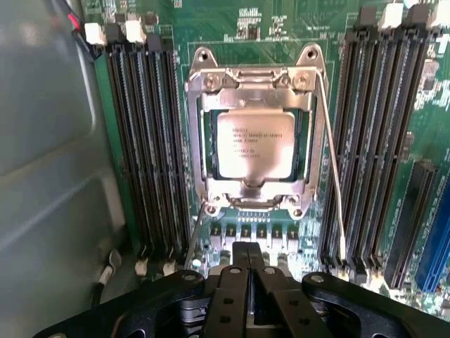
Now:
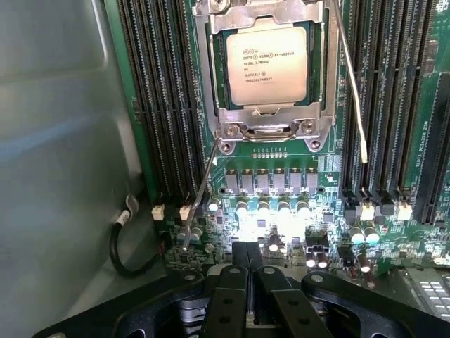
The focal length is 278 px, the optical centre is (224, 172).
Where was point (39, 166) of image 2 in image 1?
[23, 257]
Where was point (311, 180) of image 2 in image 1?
[292, 244]
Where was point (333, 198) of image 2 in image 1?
[311, 259]
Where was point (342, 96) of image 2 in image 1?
[324, 173]
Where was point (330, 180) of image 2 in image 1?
[310, 243]
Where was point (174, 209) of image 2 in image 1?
[158, 264]
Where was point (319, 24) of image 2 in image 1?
[307, 112]
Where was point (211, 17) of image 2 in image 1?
[203, 96]
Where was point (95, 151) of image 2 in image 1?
[80, 218]
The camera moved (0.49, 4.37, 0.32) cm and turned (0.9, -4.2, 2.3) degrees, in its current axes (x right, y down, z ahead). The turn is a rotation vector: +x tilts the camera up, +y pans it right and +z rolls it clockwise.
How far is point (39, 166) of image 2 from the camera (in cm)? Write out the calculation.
Same point in image 1: (23, 257)
Lens distortion: small
Corrected for the turn = (23, 257) rotated by (-0.9, 4.2, -2.3) degrees = (55, 265)
Shift in y = 265 − 166 = 99 px
Pixels from centre = 265 − 172 = 93 px
Depth = (focal length × move down − pixels from centre × move ahead) / shift = (278 × 4.37 − 93 × 0.32) / 99 = (1214.86 − 29.76) / 99 = 1185.1 / 99 = 12.0 cm
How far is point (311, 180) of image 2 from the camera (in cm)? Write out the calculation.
Same point in image 1: (292, 244)
Lens distortion: small
Corrected for the turn = (292, 244) rotated by (-0.9, 4.2, -2.3) degrees = (317, 247)
Shift in y = 247 − 180 = 67 px
Pixels from centre = 247 − 172 = 75 px
Depth = (focal length × move down − pixels from centre × move ahead) / shift = (278 × 4.37 − 75 × 0.32) / 67 = (1214.86 − 24) / 67 = 1190.86 / 67 = 17.8 cm
